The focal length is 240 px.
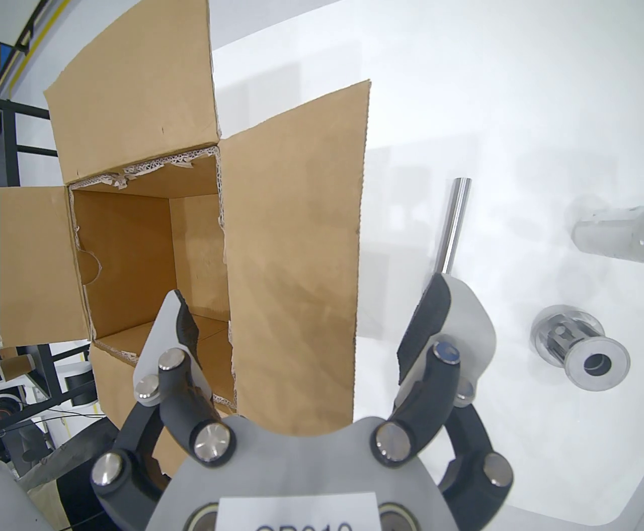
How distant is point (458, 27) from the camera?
22.5cm

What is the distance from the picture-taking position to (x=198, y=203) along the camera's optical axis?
1.357 ft

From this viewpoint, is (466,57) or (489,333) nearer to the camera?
(489,333)

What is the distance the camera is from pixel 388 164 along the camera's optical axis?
276 millimetres

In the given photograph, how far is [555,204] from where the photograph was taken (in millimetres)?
212

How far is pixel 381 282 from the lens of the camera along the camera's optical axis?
0.980 ft

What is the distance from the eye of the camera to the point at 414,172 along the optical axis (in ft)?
0.87

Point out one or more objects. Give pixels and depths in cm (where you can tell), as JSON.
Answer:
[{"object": "flanged fitting", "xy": [578, 349]}, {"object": "table", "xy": [503, 125], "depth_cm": 22.2}]

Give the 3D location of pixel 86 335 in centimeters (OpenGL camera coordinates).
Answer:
(-34.4, -11.2, -35.7)

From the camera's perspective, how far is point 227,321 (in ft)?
1.37

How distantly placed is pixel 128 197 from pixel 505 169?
0.51 m

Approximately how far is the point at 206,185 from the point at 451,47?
32.5cm

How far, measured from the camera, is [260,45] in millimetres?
329

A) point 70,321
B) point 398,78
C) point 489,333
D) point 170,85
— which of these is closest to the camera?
point 489,333

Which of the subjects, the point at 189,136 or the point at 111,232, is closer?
the point at 189,136

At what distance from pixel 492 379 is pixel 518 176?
0.21 m

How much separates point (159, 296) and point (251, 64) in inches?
16.17

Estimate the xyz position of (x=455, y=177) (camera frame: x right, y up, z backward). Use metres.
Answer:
(0.148, 0.087, -0.248)
